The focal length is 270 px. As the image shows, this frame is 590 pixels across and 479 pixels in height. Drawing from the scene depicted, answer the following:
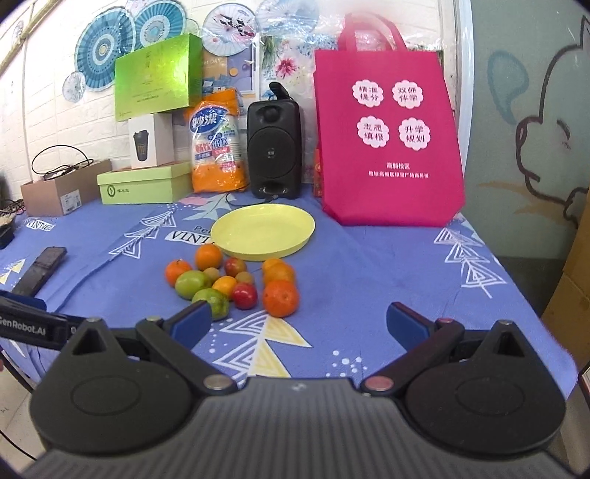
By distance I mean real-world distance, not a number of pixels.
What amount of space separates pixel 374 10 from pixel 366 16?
35 millimetres

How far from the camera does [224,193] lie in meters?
0.684

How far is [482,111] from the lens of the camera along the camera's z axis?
0.571m

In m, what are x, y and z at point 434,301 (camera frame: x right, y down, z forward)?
(0.175, 0.084, 0.314)

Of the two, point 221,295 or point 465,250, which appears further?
point 465,250

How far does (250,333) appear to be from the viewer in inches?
10.70

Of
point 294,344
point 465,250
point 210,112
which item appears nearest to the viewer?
point 294,344

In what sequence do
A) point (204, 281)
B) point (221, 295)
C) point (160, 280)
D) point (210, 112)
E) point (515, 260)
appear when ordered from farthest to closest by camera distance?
point (515, 260) → point (210, 112) → point (160, 280) → point (204, 281) → point (221, 295)

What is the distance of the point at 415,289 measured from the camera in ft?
1.123

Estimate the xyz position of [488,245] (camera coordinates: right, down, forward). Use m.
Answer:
(0.624, 0.029, 0.740)

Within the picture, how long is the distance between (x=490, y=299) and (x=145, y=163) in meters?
0.817

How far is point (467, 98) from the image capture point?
550mm

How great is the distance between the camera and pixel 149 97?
59.7 cm

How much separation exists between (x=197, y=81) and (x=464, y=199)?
2.324ft

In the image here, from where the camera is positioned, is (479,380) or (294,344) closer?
(479,380)

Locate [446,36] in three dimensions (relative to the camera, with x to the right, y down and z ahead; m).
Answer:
(0.396, -0.532, 0.504)

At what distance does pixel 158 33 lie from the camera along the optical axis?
0.577m

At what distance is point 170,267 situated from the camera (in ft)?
1.156

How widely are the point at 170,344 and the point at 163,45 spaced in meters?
0.783

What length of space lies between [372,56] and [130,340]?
2.217 ft

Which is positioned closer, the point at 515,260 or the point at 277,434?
the point at 277,434

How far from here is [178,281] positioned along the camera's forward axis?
0.326 meters

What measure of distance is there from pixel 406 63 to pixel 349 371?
62.4 cm
